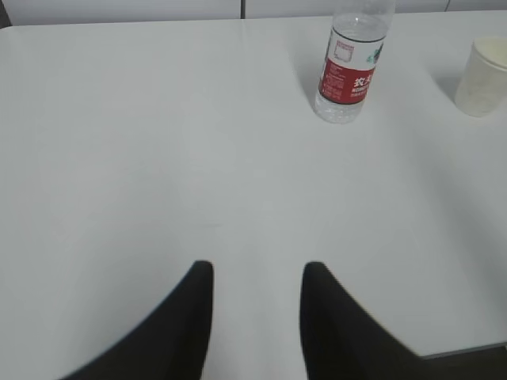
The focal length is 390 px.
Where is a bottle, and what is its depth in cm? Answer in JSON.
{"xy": [350, 66], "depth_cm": 44.4}
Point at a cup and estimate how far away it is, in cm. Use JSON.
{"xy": [483, 75], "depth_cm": 48.4}
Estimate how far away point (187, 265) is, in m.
0.364
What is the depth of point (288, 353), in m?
0.319
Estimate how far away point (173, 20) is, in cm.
68.7
